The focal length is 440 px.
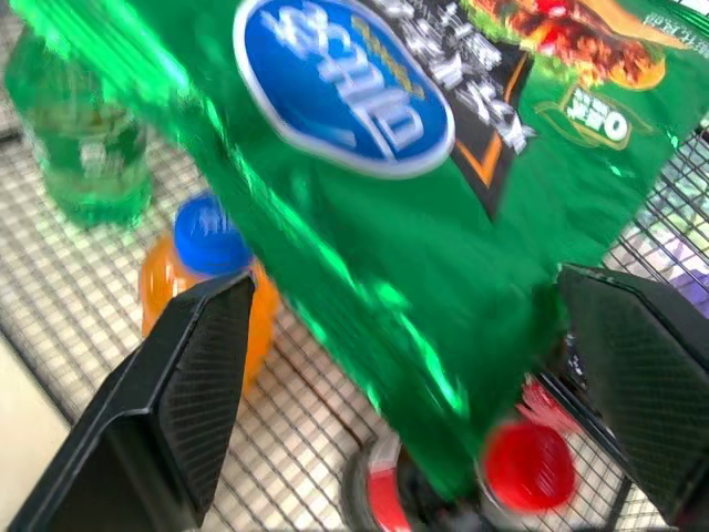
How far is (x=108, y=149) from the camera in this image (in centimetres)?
22.6

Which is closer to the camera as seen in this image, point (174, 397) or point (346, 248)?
point (174, 397)

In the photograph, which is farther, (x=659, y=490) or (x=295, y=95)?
(x=295, y=95)

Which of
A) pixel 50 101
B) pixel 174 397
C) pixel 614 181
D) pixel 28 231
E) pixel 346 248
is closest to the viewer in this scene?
pixel 174 397

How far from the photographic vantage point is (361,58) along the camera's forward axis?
0.374ft

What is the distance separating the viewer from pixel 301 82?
102 mm

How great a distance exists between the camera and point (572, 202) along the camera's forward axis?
0.123 m

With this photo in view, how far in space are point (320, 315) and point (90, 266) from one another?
0.237 meters

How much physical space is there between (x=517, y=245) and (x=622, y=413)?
1.83 inches

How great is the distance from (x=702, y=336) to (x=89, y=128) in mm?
242

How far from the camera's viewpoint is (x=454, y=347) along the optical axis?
9.5 centimetres

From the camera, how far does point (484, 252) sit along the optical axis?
10.6 cm

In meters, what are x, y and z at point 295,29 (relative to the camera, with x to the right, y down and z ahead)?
(-0.013, -0.058, 0.107)

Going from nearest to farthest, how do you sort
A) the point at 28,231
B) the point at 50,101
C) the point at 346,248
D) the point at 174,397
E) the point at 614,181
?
the point at 174,397, the point at 346,248, the point at 614,181, the point at 50,101, the point at 28,231

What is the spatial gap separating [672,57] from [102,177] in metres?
0.266

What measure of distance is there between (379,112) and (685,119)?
4.28 inches

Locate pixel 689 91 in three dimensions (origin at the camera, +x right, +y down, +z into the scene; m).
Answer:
(0.113, -0.058, 0.143)

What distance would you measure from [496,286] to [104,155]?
215mm

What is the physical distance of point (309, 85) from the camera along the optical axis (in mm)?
103

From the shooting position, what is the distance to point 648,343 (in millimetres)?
70

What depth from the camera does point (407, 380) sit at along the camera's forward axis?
0.307 ft

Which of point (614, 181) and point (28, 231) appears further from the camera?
point (28, 231)

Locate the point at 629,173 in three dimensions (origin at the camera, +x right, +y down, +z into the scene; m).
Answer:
(0.085, -0.028, 0.130)
